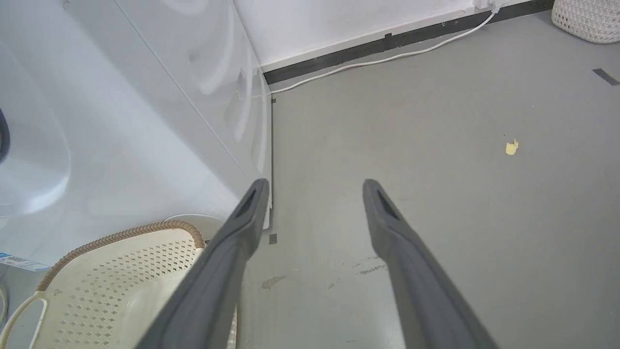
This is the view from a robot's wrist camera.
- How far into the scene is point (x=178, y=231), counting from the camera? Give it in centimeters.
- It's roughly 36.7 cm from the lens.
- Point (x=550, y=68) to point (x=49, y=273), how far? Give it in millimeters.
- It's about 1111 mm.
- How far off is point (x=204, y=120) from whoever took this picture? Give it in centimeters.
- Close to 30.3 cm.
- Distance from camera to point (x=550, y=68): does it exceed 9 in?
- yes
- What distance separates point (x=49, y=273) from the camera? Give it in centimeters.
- Roughly 35.3 cm from the viewpoint.
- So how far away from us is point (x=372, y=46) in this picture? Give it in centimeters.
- It's about 71.5 cm away.
